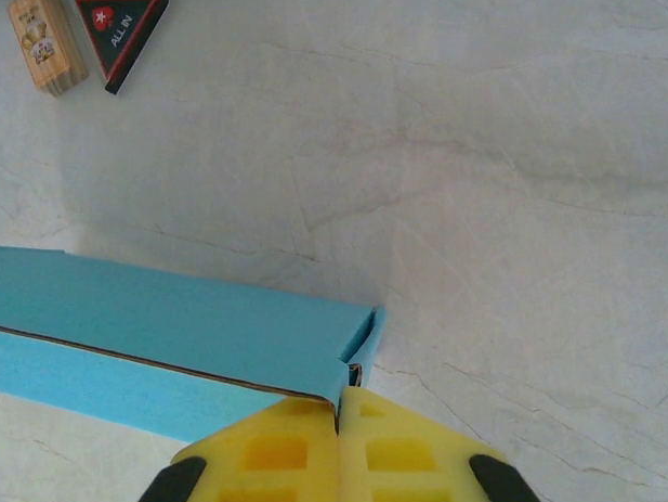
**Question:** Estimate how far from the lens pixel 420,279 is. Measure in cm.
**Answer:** 22.4

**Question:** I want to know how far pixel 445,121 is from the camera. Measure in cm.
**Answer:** 22.2

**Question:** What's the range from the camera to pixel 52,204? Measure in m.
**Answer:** 0.274

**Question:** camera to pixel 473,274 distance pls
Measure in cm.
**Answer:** 21.9

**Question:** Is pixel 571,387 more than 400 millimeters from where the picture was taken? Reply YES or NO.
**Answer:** NO

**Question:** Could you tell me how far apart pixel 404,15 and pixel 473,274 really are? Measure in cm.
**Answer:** 14.3

